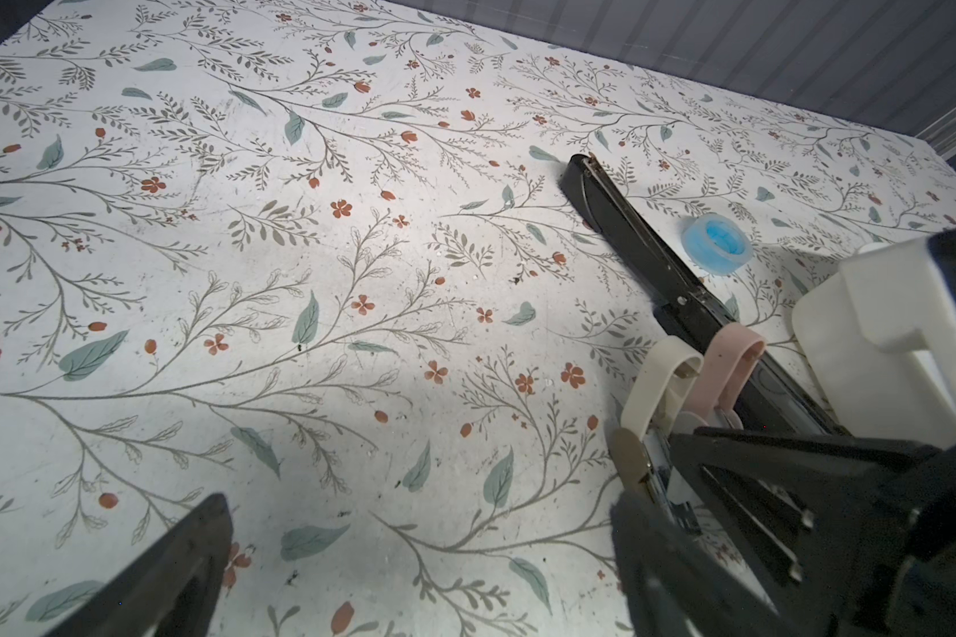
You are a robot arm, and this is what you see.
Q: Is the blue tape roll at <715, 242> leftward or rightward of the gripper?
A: right
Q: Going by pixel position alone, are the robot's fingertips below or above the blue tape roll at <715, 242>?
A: below
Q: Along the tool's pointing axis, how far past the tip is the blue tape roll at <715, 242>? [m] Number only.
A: 0.268
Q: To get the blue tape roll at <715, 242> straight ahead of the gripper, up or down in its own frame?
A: down
